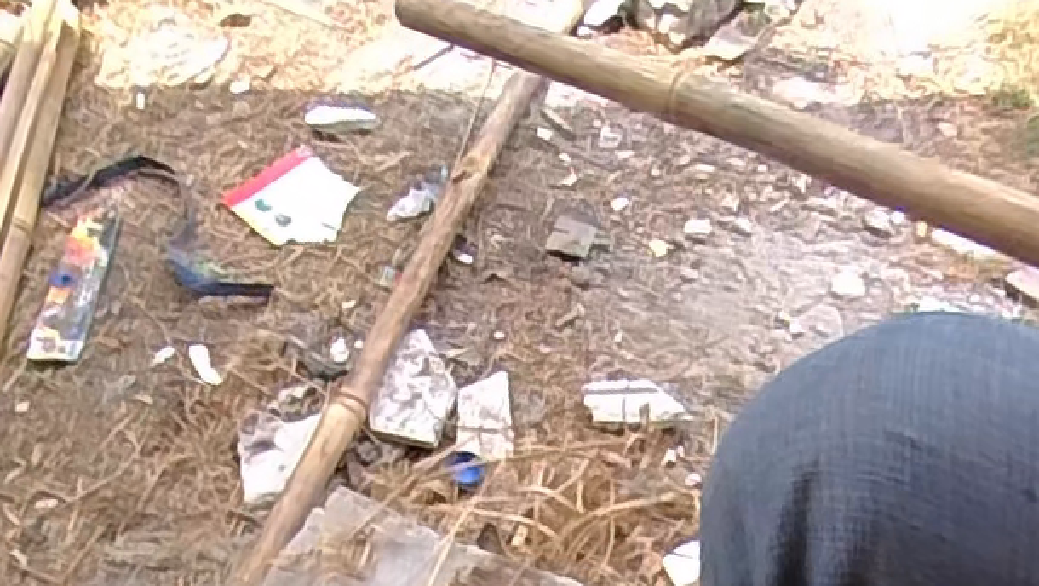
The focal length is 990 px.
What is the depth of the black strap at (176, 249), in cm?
103.2
